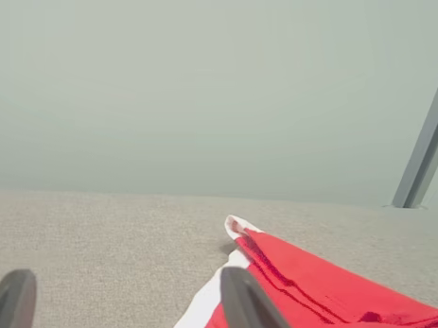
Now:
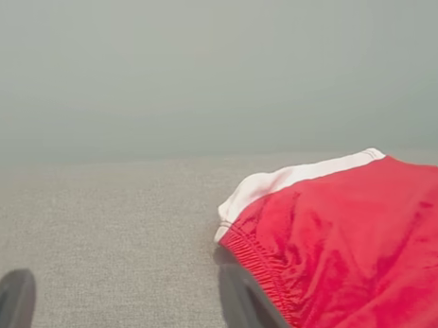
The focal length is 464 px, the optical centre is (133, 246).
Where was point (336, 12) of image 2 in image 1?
[285, 57]
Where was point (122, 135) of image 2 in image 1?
[56, 159]
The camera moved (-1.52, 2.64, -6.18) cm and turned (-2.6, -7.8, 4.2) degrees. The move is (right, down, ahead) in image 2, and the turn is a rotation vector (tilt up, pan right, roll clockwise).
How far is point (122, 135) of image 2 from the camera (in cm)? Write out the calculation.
Match in image 1: (56, 159)
Lens distortion: small
With the camera's turn undone = (56, 159) rotated by (2.6, 7.8, -4.2) degrees = (113, 142)
Shift in x = 113 - 122 = -9 px, too small to triangulate
Estimated depth ≈ 84.9 cm
